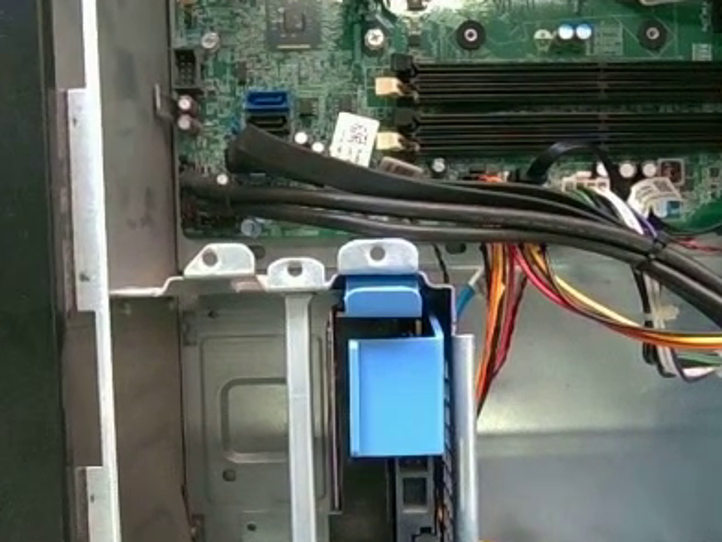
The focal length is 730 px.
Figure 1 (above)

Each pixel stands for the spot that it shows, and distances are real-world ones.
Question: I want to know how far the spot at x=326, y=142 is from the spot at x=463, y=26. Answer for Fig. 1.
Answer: 73 millimetres

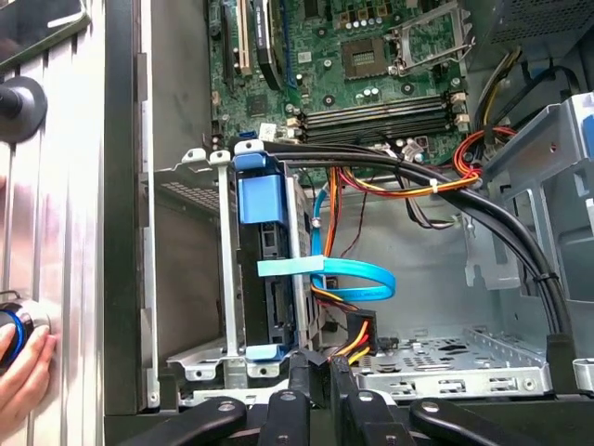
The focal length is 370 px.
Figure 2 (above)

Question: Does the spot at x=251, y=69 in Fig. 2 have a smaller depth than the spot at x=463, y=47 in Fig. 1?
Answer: no

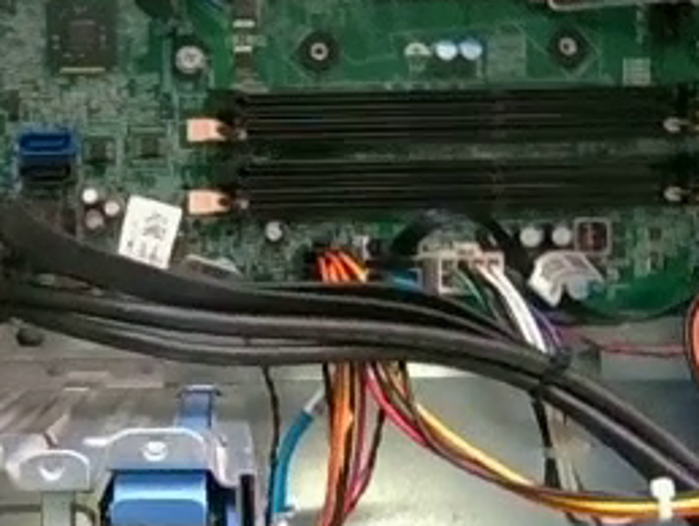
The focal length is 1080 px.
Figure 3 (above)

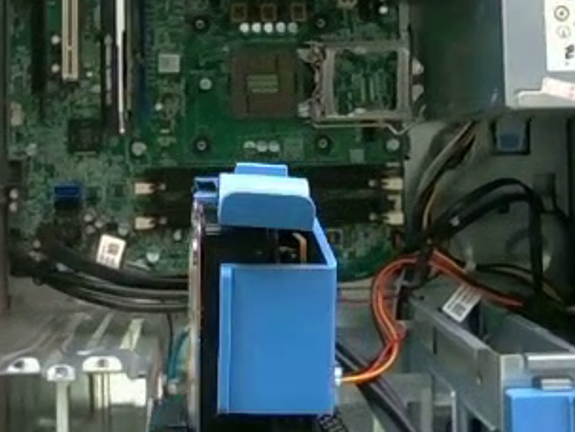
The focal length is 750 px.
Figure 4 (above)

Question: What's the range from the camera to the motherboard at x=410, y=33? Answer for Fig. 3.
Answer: 334 millimetres

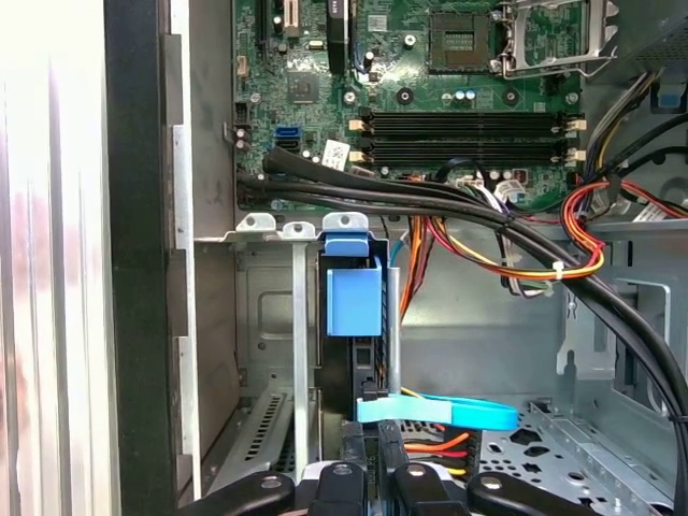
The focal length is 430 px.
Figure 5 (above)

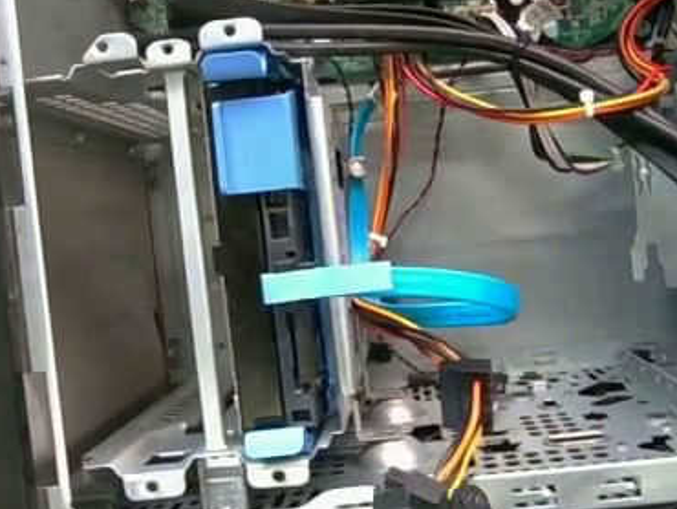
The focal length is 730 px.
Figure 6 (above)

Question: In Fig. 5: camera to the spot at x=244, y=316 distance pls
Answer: 318 millimetres

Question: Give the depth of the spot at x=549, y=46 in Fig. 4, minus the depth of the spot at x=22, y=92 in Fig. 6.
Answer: 134 millimetres

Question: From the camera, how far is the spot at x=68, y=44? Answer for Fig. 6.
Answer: 289 millimetres

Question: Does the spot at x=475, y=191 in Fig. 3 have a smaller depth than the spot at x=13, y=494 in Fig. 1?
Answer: no

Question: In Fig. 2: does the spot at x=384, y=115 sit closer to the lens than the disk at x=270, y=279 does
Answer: no

